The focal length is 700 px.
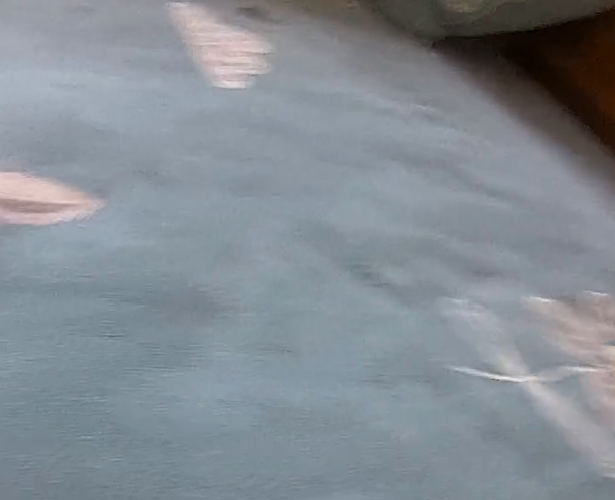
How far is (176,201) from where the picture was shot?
31.3 cm

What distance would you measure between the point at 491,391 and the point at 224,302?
128mm

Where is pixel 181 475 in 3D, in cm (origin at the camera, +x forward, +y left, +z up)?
(20.0, 3.9, -6.6)

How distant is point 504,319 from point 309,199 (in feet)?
0.40

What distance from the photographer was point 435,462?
25.1cm

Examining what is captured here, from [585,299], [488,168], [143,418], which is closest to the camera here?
[143,418]

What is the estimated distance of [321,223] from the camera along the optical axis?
13.85 inches

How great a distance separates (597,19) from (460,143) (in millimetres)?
419

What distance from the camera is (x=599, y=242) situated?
1.729 ft

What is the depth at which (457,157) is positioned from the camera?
517 millimetres

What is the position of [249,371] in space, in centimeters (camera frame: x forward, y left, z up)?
(24.8, 2.1, -4.3)

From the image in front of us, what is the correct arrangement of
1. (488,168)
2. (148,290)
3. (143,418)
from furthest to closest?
1. (488,168)
2. (148,290)
3. (143,418)

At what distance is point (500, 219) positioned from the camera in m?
0.46

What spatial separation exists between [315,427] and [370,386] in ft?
0.12

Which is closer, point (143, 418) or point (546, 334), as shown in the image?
point (143, 418)

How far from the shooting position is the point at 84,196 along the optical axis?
289mm

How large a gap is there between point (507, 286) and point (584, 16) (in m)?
0.59

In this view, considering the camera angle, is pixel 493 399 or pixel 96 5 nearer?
pixel 493 399

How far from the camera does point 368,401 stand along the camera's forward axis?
0.860 ft

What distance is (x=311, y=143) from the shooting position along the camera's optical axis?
422 millimetres

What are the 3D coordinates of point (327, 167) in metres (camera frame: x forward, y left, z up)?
(0.404, -0.011, 0.048)

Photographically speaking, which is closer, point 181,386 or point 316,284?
point 181,386

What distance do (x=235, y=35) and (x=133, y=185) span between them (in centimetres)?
25.1
